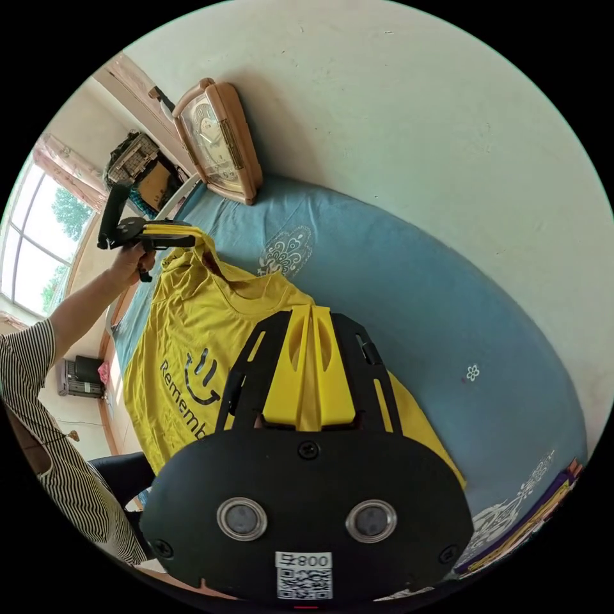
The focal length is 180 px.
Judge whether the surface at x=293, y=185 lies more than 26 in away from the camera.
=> no
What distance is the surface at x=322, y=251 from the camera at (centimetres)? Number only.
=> 33.2
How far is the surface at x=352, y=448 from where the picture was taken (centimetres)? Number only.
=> 4.5
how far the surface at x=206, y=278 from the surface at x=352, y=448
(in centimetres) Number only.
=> 46.6
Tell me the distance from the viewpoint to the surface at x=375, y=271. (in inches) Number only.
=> 11.3
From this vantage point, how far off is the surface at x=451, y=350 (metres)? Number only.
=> 0.214
